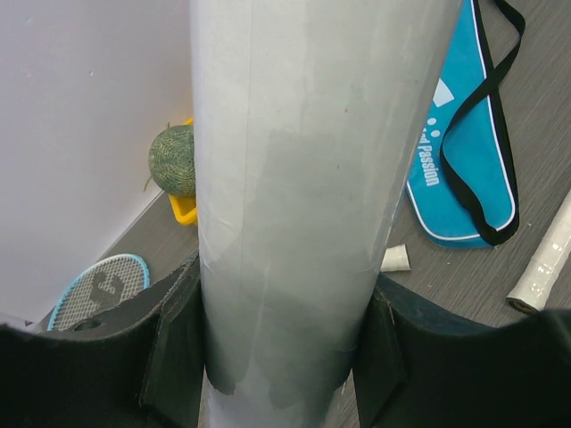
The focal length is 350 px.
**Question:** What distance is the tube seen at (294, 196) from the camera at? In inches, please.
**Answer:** The depth is 2.8 in.

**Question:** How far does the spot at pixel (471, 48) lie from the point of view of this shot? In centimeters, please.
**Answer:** Maybe 53.0 cm.

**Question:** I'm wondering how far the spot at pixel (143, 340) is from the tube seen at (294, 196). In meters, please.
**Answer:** Around 0.043 m.

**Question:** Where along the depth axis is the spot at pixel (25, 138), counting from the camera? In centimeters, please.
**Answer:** Maybe 56.0 cm.

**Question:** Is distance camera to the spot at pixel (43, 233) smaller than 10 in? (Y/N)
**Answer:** N

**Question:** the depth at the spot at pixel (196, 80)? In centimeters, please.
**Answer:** That's 7.5 cm.

